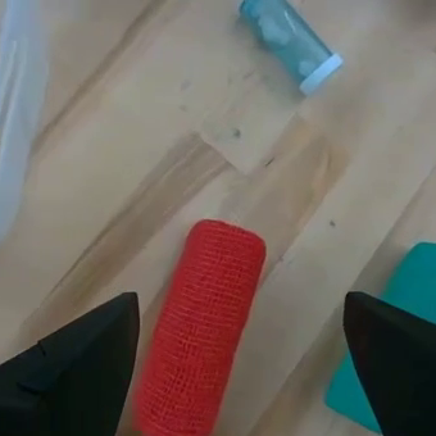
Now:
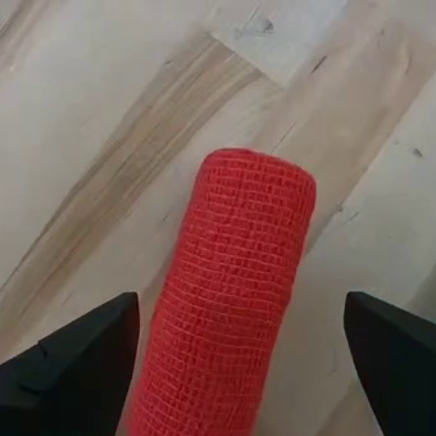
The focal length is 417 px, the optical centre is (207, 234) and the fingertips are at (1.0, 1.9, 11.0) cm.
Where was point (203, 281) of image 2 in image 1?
[192, 306]
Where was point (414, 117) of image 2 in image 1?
[331, 200]
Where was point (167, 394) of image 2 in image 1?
[166, 379]
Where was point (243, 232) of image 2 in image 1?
[220, 275]
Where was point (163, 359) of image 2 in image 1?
[163, 356]
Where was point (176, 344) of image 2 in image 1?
[172, 346]
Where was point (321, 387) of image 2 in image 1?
[267, 380]
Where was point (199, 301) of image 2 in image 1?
[189, 319]
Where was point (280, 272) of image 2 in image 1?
[242, 301]
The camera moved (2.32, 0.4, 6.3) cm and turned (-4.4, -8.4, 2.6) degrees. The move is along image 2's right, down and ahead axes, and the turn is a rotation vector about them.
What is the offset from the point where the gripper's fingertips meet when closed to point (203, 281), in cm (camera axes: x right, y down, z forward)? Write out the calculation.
Same point in image 1: (192, 306)
Lens distortion: small
With the camera's turn undone = (192, 306) rotated by (4.4, 8.4, -2.6) degrees = (256, 273)
Shift in x = 256 - 203 = 53 px
Pixels from centre = 256 - 207 = 49 px
Depth = (focal length · move right - pixels from centre · move ahead) / shift = (417 · 2.32 - 49 · 6.3) / 53 = (967.44 - 308.7) / 53 = 658.74 / 53 = 12.4 cm
Right of the camera = (x - centre x) · depth / focal length = (203 - 207) · 12.4 / 417 = -0.1 cm
Down from the camera = (y - centre y) · depth / focal length = (281 - 234) · 12.4 / 417 = 1.4 cm
From the fingertips = (right, down, depth) - fingertips = (-0.1, 1.4, 12.4) - (1.0, 1.9, 11.0) = (-1.1, -0.5, 1.4) cm
Is that point where the fingertips would close? no
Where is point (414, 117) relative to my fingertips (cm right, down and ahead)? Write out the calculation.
Same point in image 1: (331, 200)
Lens distortion: small
With the camera's turn undone = (331, 200) rotated by (4.4, 8.4, -2.6) degrees = (400, 157)
Shift in y = 157 - 117 = 40 px
Pixels from centre = 157 - 234 = -77 px
Depth = (focal length · move down - pixels from centre · move ahead) / shift = (417 · 0.4 - (-77) · 6.3) / 40 = (166.8 - (-485.1)) / 40 = 651.9 / 40 = 16.3 cm
Right of the camera = (x - centre x) · depth / focal length = (414 - 207) · 16.3 / 417 = 8.1 cm
Down from the camera = (y - centre y) · depth / focal length = (117 - 234) · 16.3 / 417 = -4.6 cm
From the fingertips = (right, down, depth) - fingertips = (8.1, -4.6, 16.3) - (1.0, 1.9, 11.0) = (7.1, -6.5, 5.3) cm
Is that point where the fingertips would close? no
